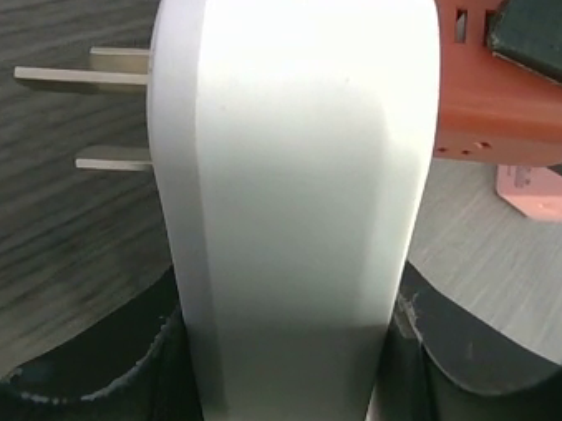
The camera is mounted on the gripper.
Input: Which is the more distant of the spot at pixel [528, 121] and the spot at pixel [357, 231]?
Output: the spot at pixel [528, 121]
Input: How far away from the viewer does the spot at pixel [68, 232] sit?
Output: roughly 14.6 cm
Input: am i right that the spot at pixel [9, 221] is further from camera than the spot at pixel [425, 256]
Output: no
